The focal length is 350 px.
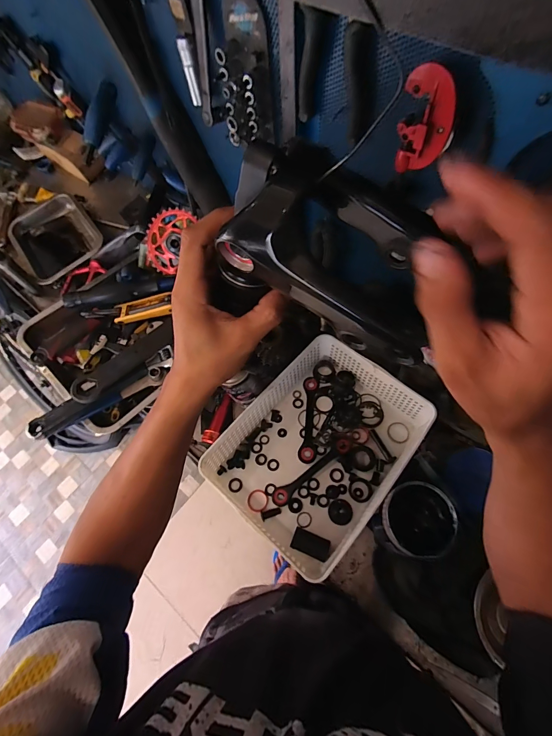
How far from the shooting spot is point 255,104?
475mm

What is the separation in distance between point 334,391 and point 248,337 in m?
0.42

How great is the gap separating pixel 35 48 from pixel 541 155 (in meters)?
1.01

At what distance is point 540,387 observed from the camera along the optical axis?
6.17 inches

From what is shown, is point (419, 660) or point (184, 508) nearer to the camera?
point (419, 660)

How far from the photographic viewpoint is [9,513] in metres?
1.46

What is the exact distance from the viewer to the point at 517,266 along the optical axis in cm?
14.4

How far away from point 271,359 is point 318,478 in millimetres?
219

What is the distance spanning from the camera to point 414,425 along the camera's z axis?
61.8 cm

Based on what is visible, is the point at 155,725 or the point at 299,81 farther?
the point at 299,81

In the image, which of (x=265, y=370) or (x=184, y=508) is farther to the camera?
(x=184, y=508)

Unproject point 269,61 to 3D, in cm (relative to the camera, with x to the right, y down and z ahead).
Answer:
(-0.7, -38.3, 43.7)

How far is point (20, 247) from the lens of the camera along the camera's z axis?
90.0 cm

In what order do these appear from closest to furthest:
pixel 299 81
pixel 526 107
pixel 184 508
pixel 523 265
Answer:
pixel 523 265 → pixel 526 107 → pixel 299 81 → pixel 184 508

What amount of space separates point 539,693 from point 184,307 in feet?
1.24

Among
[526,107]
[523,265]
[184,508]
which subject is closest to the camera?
[523,265]

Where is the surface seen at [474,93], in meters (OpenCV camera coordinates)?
(0.184, -0.253, 0.316)

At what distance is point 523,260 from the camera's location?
141 mm

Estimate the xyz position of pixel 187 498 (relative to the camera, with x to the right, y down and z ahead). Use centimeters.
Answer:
(-36.4, 53.8, 145.0)

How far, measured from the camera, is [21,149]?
1048 millimetres

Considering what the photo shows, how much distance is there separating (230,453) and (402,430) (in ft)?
1.02

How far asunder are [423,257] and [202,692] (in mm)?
333

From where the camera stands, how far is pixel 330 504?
56.9 cm
